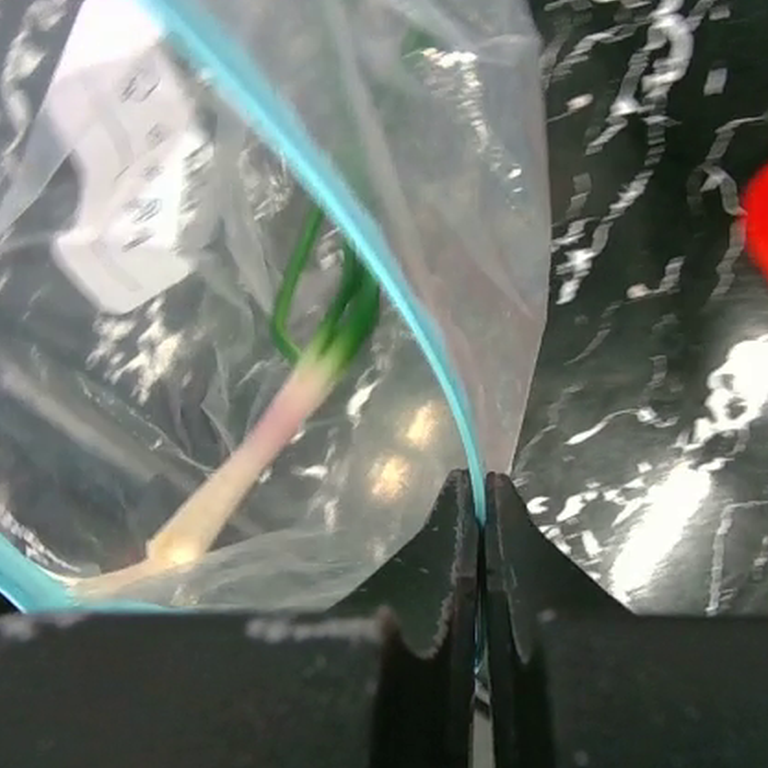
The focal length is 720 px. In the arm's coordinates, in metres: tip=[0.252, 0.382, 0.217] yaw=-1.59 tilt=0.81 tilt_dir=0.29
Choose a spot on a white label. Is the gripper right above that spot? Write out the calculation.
White label: pixel (124, 220)
Where the gripper would land: (618, 387)
Error right in the picture: about -0.280 m
Error up in the picture: about 0.091 m
Picture right, in the arm's axes = (cos(yaw), sin(yaw)) = (cos(-1.59), sin(-1.59)) = (-0.019, -1.000)
Picture up, in the arm's axes = (-sin(yaw), cos(yaw)) = (1.000, -0.019)
Move = error right * picture right + error up * picture up = -0.280 * (-0.019, -1.000) + 0.091 * (1.000, -0.019) = (0.096, 0.278) m
Goal = tip + move = (0.252, 0.382) + (0.096, 0.278) = (0.348, 0.660) m
Length of the move = sqrt(0.096^2 + 0.278^2) = 0.294 m
Lined up (within 0.02 m)? 0.294 >= 0.02, so no
